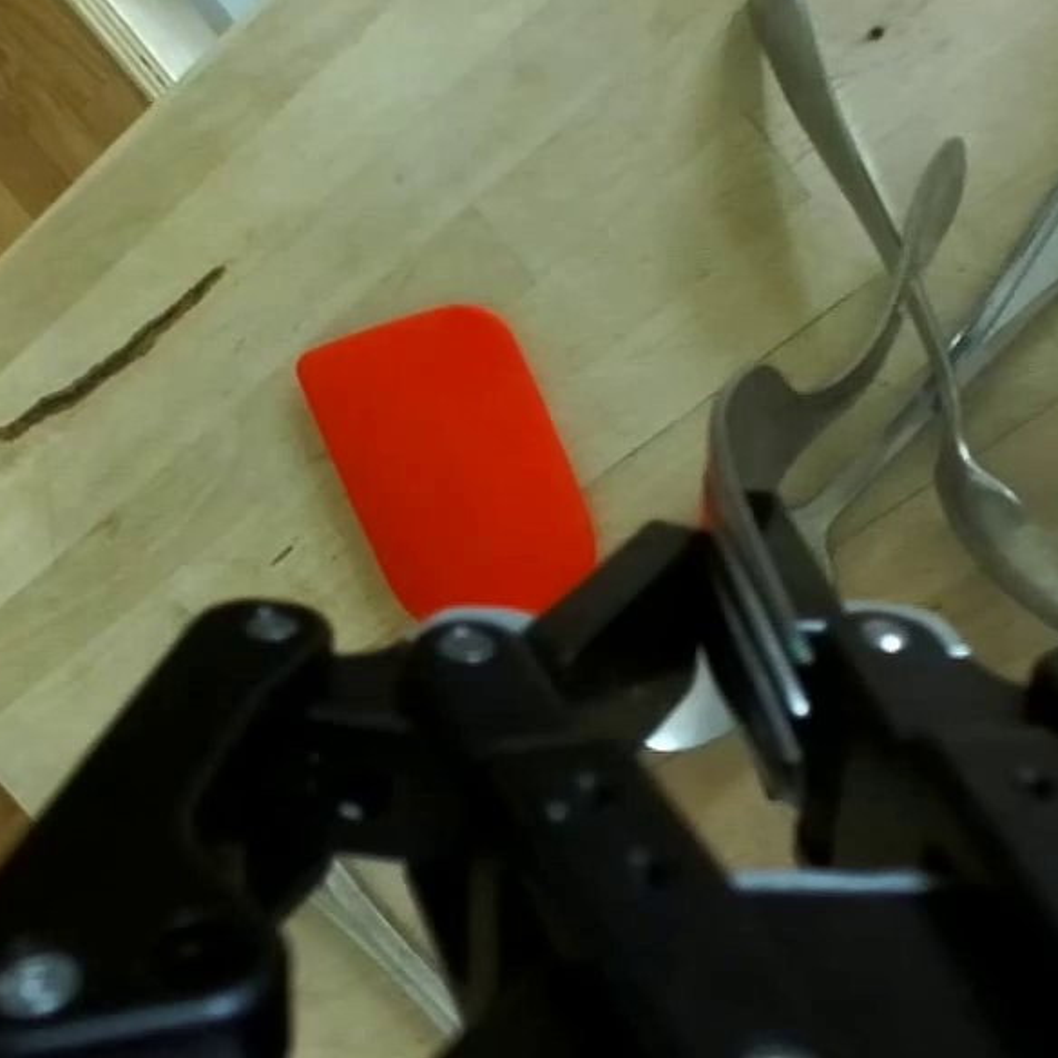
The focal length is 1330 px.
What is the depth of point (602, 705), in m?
0.117
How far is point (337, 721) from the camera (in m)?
0.113
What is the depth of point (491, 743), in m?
0.110
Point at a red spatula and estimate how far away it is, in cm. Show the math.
Position in the image: (453, 462)
Edge pixels: (353, 512), (556, 423)
Size in pixels = sqrt((556 - 353)^2 + (512 - 423)^2) = 222 px
True size ≈ 5.6 cm
Distance = focal length * true size / size in pixels = 1330 * 5.6 / 222 = 33.5 cm
